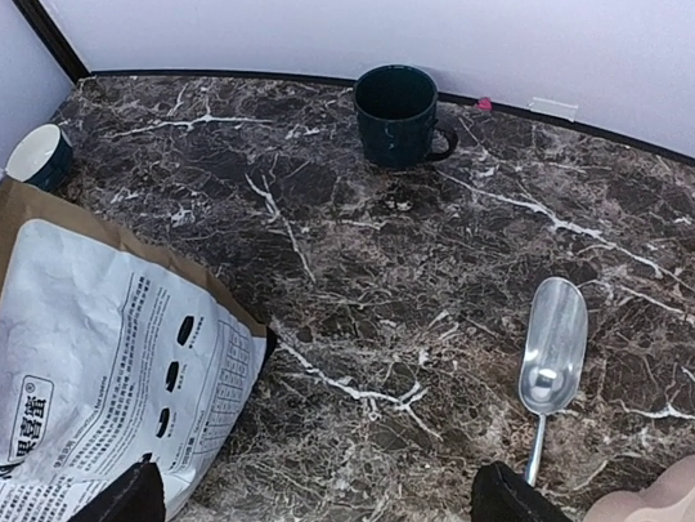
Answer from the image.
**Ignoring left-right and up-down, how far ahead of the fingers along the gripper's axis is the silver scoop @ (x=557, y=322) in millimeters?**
214 millimeters

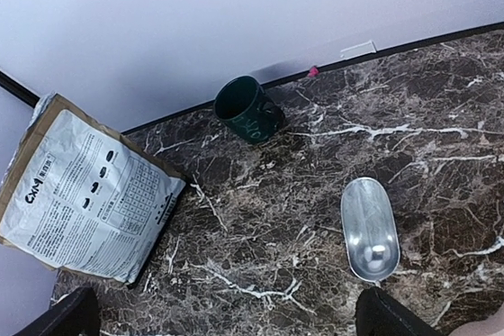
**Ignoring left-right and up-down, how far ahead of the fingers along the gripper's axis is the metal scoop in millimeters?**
158 millimeters

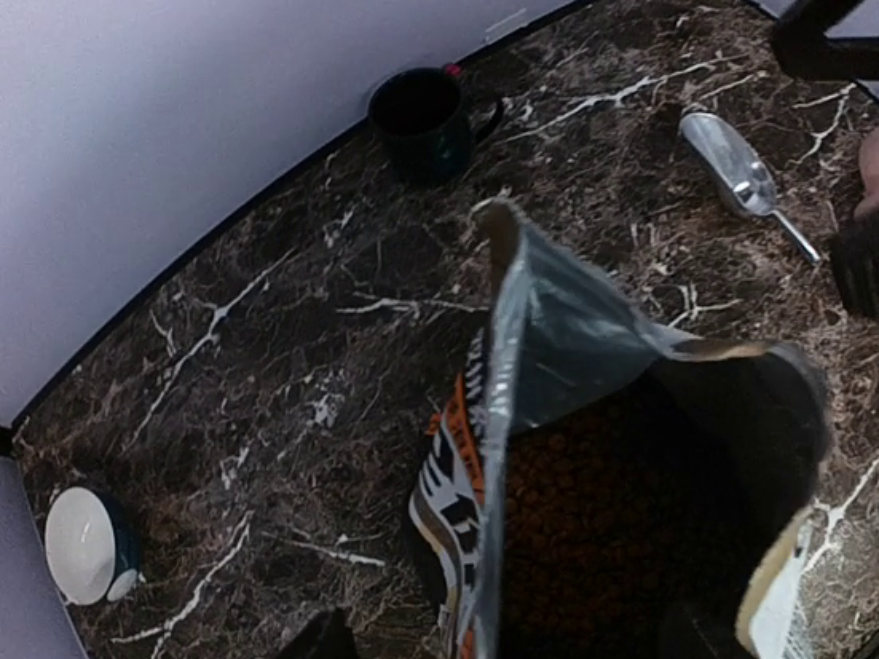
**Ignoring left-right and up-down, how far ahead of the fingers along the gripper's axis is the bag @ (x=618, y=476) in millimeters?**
154 millimeters

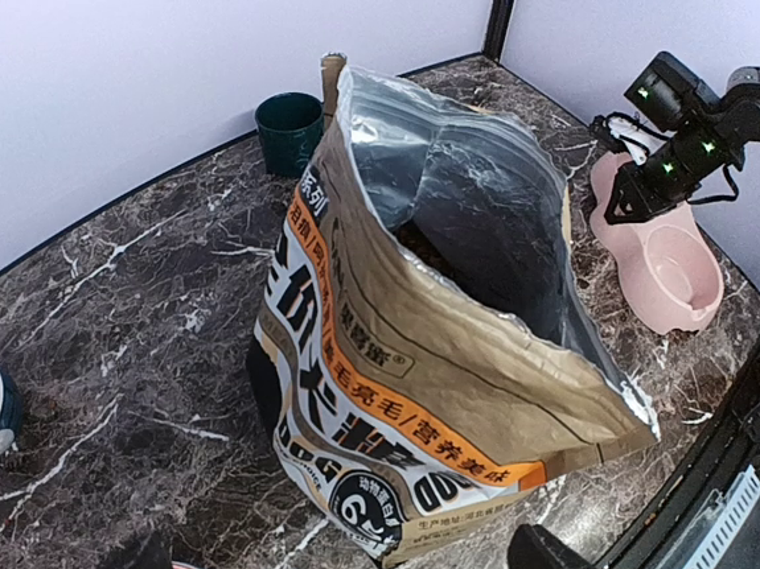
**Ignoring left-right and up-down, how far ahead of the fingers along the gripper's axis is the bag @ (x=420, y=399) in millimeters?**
82 millimeters

